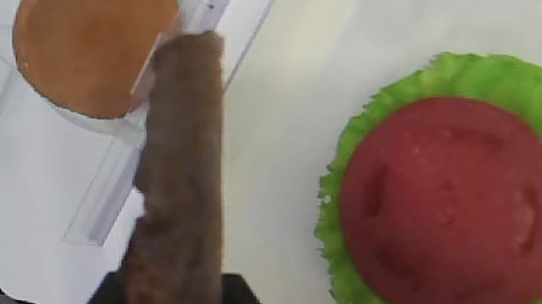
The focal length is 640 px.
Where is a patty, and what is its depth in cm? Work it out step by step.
Position in the image: (182, 183)
Endpoints: (126, 253), (221, 253)
Size in the image = 221 − 126 = 95 px
Actual size ≈ 1.6 cm
Distance = focal length × actual size / size in the image = 640 × 1.6 / 95 = 10.8 cm
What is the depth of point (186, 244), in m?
0.099
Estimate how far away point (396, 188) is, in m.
0.245
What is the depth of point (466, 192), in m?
0.227
